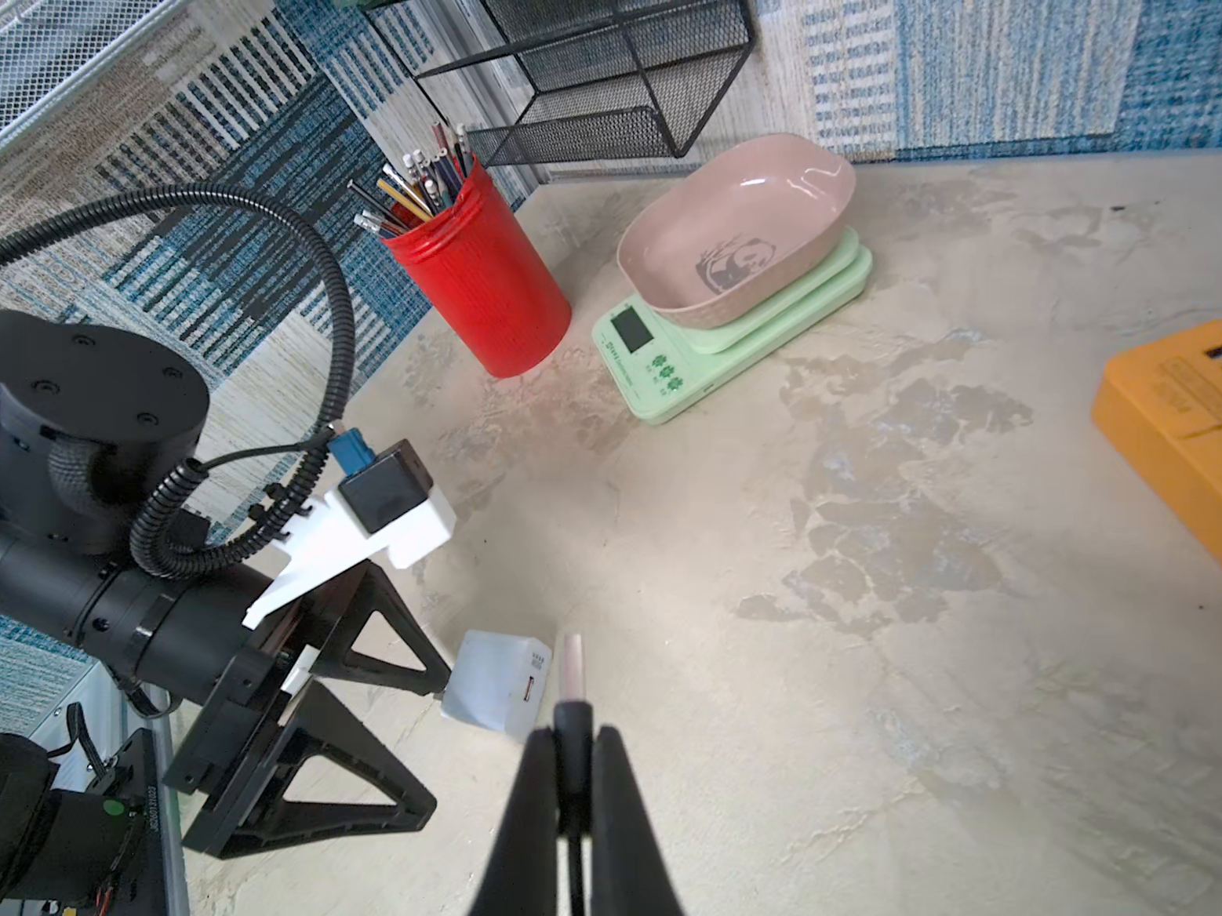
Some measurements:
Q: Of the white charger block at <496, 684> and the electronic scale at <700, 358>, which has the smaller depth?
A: The white charger block sits closer.
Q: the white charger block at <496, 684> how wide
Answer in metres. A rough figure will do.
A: Approximately 0.06 metres.
